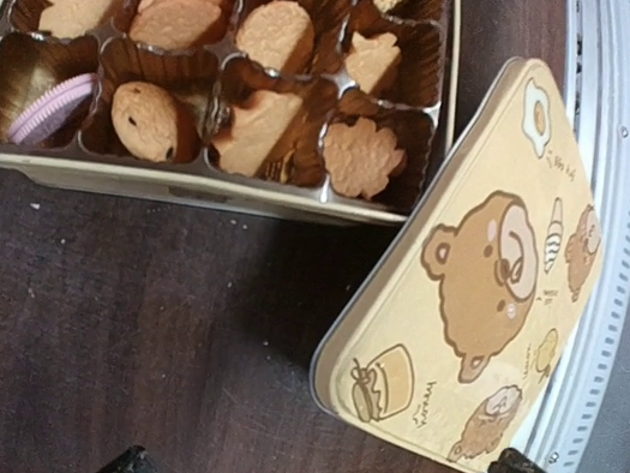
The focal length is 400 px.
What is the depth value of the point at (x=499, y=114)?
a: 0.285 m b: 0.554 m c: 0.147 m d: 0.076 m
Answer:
c
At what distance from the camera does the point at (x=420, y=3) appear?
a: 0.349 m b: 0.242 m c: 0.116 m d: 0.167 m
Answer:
d
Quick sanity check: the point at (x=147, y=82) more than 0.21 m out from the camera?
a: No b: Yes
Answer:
a
